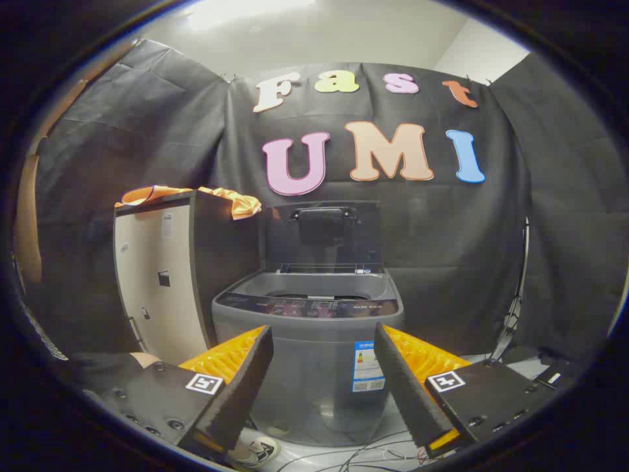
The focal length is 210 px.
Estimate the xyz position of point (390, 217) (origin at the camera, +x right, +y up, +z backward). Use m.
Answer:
(0.280, 0.078, -0.756)

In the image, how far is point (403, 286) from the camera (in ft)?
2.476

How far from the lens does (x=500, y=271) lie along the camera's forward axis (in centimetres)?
68.7

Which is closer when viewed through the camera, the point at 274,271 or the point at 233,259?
the point at 233,259

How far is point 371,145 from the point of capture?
2.437 ft

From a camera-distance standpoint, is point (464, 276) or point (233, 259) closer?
point (233, 259)

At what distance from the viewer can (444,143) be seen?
2.346ft

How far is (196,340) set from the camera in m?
0.365

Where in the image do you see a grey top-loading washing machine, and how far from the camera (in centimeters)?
(308,347), 31.3 centimeters

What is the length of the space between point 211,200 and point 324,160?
0.533m

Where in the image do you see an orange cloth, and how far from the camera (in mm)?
[246, 207], 518 mm

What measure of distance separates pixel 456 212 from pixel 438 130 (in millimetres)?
428

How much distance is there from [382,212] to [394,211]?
0.045 meters

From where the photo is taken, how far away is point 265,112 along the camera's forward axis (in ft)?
2.837

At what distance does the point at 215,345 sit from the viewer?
372mm

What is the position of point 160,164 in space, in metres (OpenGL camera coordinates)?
(-0.628, 0.338, -0.655)

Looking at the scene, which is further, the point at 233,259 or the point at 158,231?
the point at 233,259

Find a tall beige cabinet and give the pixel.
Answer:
(162, 282)

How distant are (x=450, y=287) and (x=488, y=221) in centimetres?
36.8

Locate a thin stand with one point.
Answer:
(513, 314)

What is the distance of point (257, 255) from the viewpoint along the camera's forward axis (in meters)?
0.650
